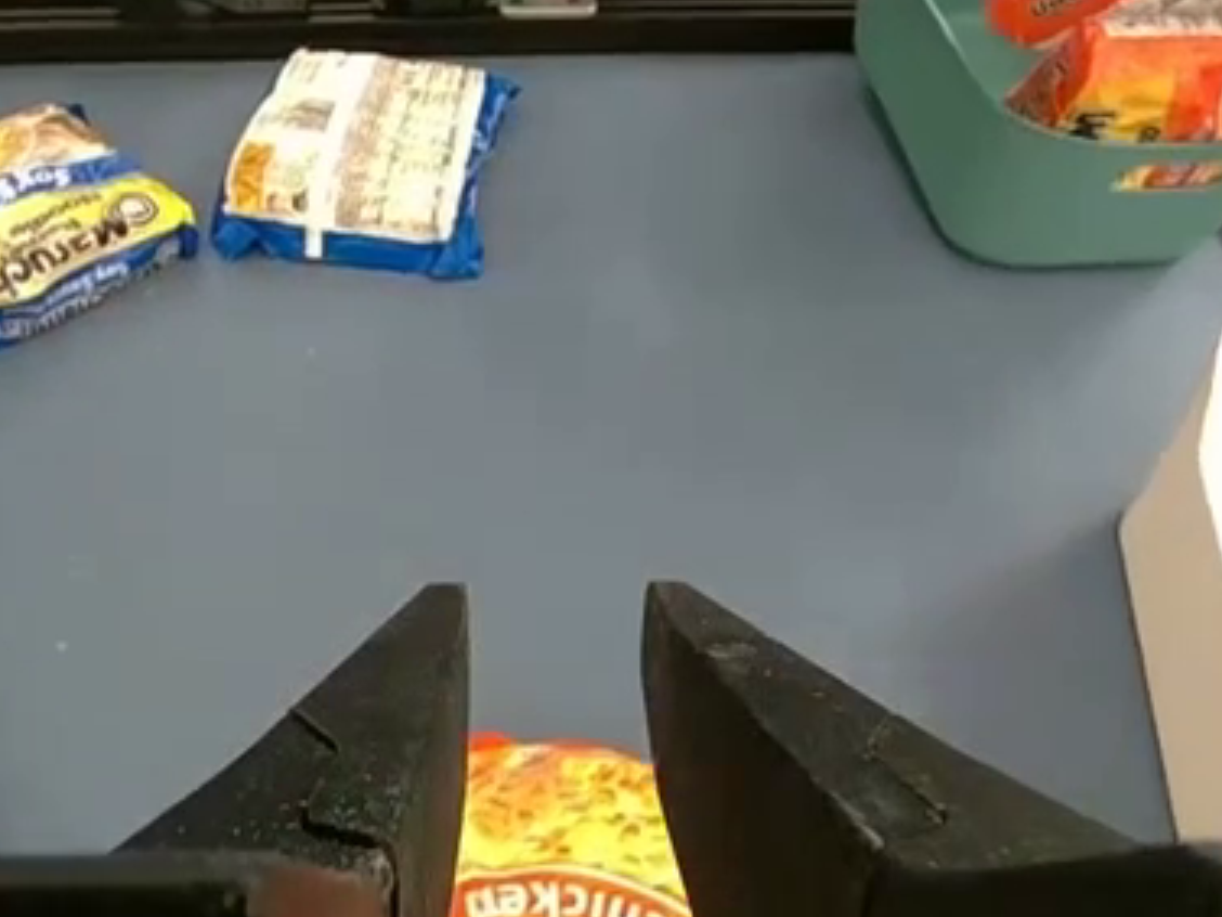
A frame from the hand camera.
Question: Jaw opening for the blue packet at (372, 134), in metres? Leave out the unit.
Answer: 0.103

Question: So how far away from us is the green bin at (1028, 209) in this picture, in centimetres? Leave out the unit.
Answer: 42.1

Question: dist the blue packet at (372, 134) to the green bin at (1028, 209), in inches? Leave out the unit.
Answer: 10.6

